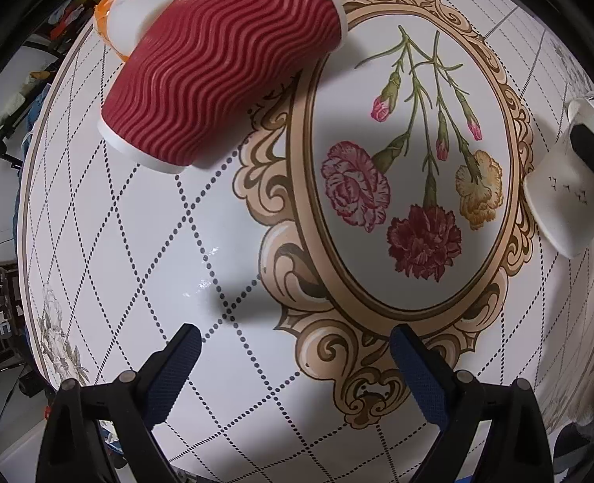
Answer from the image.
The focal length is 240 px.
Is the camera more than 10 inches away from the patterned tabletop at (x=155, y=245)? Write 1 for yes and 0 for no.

0

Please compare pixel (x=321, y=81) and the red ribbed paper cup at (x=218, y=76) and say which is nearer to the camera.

The red ribbed paper cup at (x=218, y=76)

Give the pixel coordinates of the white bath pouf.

Not in view

